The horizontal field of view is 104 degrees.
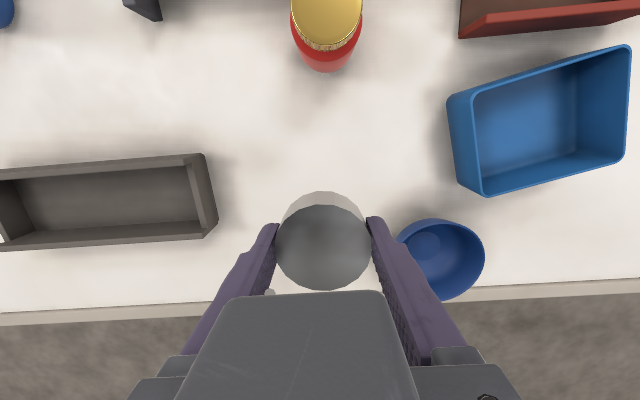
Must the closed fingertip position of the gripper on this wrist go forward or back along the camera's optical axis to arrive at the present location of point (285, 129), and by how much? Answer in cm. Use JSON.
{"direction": "forward", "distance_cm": 13.3}

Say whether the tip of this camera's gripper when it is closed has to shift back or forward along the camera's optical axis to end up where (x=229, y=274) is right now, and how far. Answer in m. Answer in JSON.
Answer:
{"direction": "back", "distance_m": 0.055}

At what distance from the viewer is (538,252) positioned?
347 millimetres

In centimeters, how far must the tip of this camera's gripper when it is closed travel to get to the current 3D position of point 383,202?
18.0

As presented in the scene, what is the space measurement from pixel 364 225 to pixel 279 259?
5.3 centimetres

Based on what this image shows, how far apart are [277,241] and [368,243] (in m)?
0.05

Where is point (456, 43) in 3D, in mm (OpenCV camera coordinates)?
(145, -167, 269)

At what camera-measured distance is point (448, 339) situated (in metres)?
0.07

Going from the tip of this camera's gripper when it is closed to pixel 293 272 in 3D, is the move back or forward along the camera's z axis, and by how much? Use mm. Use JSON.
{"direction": "back", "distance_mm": 19}

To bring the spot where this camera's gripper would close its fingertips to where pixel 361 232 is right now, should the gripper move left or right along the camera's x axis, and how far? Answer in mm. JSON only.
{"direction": "right", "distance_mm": 21}

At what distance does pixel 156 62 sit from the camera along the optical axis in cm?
28.0

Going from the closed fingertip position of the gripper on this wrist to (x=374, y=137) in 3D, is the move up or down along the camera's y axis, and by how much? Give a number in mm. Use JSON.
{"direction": "up", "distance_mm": 95}

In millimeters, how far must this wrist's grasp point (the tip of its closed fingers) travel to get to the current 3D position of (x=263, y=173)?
176

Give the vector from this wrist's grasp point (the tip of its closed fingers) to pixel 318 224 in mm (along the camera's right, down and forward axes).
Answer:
(-3, -7, -29)

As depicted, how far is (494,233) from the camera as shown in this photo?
13.33 inches

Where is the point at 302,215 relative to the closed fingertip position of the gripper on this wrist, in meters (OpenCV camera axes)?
(-0.012, -0.012, -0.030)

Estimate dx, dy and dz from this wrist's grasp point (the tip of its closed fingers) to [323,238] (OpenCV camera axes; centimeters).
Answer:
(0.0, 0.1, -2.6)

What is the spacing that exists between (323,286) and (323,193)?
5.6 cm

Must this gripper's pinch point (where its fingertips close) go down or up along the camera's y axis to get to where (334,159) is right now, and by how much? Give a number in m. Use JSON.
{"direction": "up", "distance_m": 0.071}

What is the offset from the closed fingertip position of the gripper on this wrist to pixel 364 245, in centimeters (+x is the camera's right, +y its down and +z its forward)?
(2.3, 0.5, -2.5)
